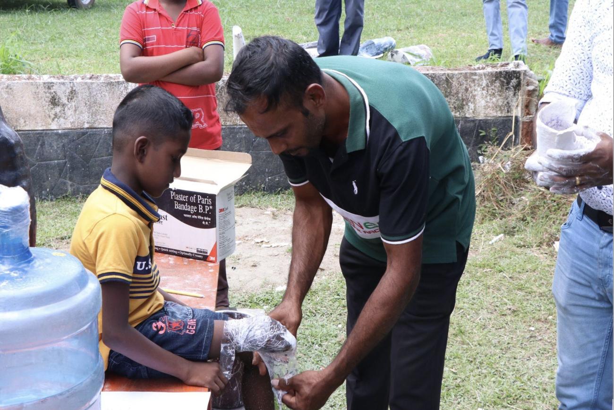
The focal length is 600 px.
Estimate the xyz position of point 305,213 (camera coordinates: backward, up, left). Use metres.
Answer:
(-2.41, -0.03, 0.00)

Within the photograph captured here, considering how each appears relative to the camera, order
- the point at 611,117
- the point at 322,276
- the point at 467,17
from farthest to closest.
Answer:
the point at 467,17, the point at 322,276, the point at 611,117

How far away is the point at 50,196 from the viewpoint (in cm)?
490

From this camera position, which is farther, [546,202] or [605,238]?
[546,202]

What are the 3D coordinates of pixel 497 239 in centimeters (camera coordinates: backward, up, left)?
(-439, -25, -140)

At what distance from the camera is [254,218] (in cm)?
477

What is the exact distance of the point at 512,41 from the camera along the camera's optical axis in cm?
661

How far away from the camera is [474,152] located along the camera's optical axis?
5164mm

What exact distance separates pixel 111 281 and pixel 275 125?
2.28 feet

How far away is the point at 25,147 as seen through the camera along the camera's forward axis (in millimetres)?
4707

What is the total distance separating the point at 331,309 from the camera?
361 centimetres

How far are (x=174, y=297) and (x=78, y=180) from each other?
112 inches

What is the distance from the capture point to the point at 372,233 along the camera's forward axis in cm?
211

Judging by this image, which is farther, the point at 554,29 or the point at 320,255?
the point at 554,29

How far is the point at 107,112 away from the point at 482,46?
491 centimetres

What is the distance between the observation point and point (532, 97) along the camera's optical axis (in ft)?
16.4

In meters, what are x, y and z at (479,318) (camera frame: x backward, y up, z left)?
(-3.51, -0.67, -1.01)

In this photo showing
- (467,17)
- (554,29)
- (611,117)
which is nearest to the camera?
(611,117)

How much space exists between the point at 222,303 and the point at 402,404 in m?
1.41

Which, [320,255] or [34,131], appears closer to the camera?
[320,255]

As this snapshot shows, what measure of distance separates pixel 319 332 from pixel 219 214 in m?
0.97

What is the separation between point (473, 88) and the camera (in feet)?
16.4

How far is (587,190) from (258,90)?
1025 mm
